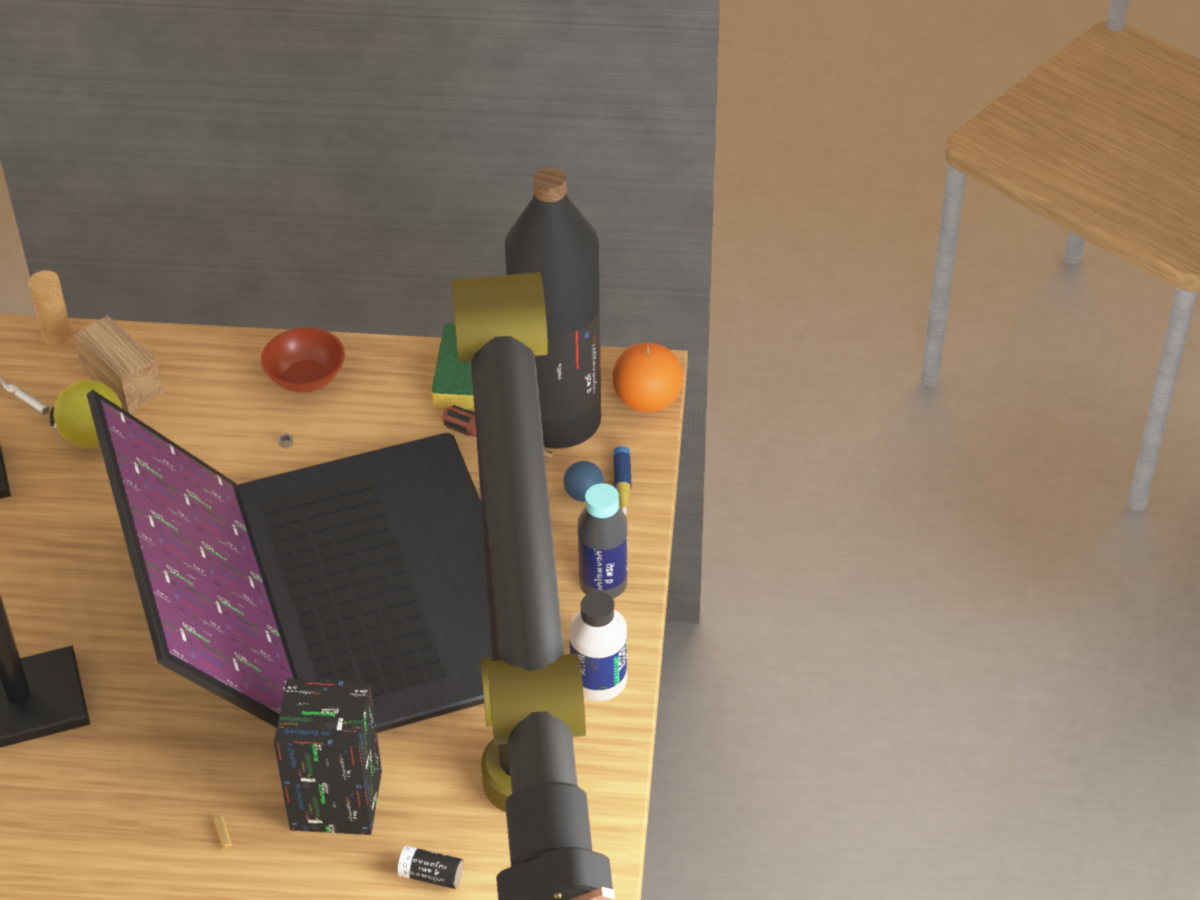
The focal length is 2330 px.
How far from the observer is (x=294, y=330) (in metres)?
2.389

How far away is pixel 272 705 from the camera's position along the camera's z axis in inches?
79.51

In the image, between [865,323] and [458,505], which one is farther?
[865,323]

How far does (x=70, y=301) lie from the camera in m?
2.912

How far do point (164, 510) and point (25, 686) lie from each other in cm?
19.8

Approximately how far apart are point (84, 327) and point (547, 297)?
1.848ft

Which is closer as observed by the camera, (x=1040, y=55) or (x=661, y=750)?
(x=661, y=750)

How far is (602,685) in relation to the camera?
6.823 feet

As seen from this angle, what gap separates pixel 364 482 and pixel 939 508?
1.354m

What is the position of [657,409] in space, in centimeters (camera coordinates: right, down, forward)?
(5.7, -4.0, 232.4)

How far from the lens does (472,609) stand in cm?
215.5

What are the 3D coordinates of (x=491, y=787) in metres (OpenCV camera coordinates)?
(-0.093, 0.289, 1.997)

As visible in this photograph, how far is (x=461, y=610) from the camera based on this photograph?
2154 millimetres

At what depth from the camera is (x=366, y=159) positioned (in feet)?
8.866

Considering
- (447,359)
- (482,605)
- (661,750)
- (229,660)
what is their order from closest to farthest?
(229,660)
(482,605)
(447,359)
(661,750)

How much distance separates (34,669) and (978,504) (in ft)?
5.540

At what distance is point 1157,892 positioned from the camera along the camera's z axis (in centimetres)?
295.3
